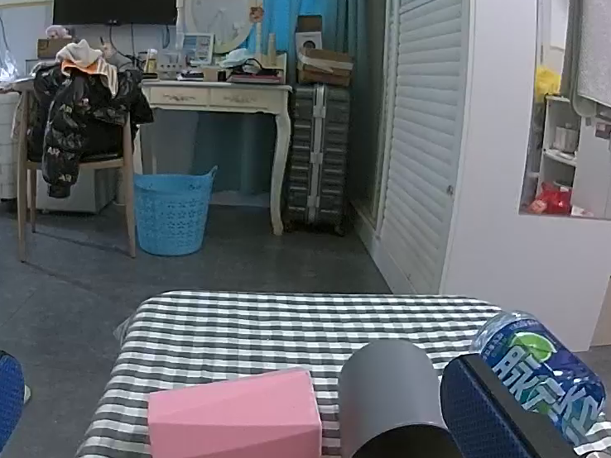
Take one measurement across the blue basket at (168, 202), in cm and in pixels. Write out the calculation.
Real size: about 29.3 cm
Edge pixels: (135, 214), (207, 210)
Size in the image = sqrt((207 - 135)^2 + (214 - 210)^2) = 72 px
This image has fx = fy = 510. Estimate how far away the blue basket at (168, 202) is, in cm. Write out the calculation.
Depth = focal length * real size / size in the image = 510 * 29.3 / 72 = 207.5 cm
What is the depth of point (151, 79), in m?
2.312
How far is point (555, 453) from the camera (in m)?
0.066
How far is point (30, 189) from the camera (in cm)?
218.5
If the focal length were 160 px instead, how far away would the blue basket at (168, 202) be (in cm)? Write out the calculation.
Depth = focal length * real size / size in the image = 160 * 29.3 / 72 = 65.1 cm
